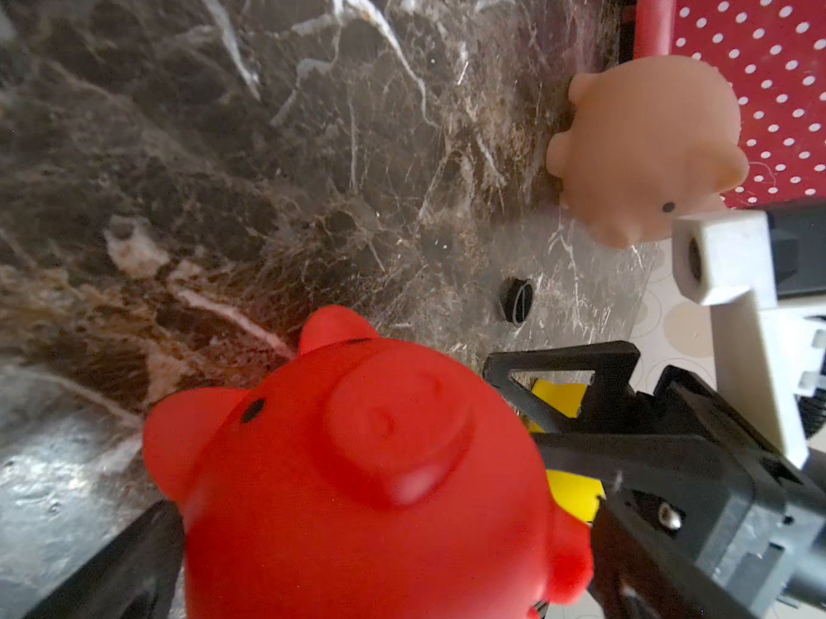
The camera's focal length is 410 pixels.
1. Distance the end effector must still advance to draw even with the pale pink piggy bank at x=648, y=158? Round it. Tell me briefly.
Around 19 centimetres forward.
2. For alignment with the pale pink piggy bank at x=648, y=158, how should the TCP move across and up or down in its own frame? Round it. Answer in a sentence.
You'd move 16 centimetres to the right and 4 centimetres up.
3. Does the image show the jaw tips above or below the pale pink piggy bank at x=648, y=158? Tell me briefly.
The jaw tips appear below the pale pink piggy bank at x=648, y=158 in the image.
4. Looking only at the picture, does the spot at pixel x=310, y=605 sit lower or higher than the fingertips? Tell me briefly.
The spot at pixel x=310, y=605 is lower in the picture.
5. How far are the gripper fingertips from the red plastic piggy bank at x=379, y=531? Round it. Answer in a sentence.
It's 1 centimetre.
